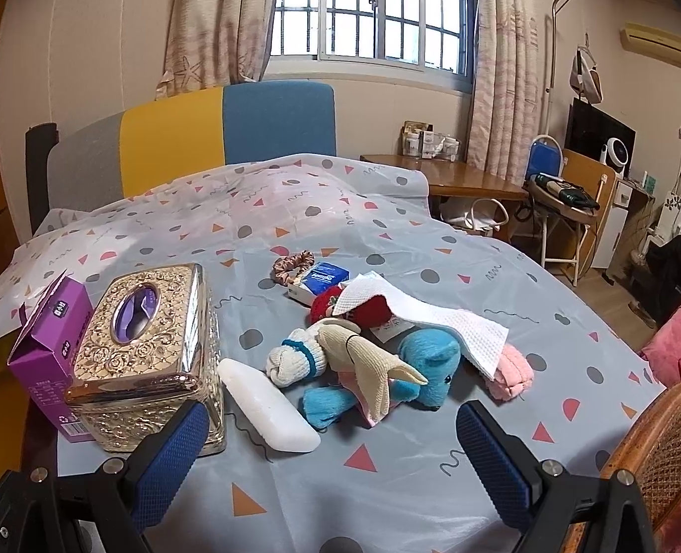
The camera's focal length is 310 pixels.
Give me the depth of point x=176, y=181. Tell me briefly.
Its depth is about 887 mm.

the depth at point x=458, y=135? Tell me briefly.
Estimated at 1413 mm.

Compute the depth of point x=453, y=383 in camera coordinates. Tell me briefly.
Somewhere near 297 mm.

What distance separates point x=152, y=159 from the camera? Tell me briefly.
About 847 mm from the camera.

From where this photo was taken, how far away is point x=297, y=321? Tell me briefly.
378 mm or so.

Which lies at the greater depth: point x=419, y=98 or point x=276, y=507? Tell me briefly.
Point x=419, y=98 is more distant.

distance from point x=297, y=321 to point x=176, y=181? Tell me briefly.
About 809 mm apart.

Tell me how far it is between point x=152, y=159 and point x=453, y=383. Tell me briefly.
1077 mm

